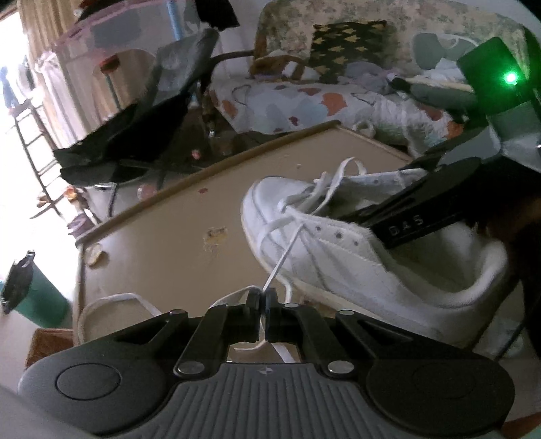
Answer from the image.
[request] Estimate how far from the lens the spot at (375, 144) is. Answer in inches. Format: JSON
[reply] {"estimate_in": 14.4}
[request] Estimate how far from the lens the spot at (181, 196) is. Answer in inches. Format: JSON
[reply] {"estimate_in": 13.8}
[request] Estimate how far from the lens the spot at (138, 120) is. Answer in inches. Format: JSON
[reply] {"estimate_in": 27.8}
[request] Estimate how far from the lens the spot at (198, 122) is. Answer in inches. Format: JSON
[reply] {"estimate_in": 54.4}
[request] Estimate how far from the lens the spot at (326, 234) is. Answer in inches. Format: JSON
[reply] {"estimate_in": 5.9}
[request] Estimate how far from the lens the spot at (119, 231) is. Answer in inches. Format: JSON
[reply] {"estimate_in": 12.7}
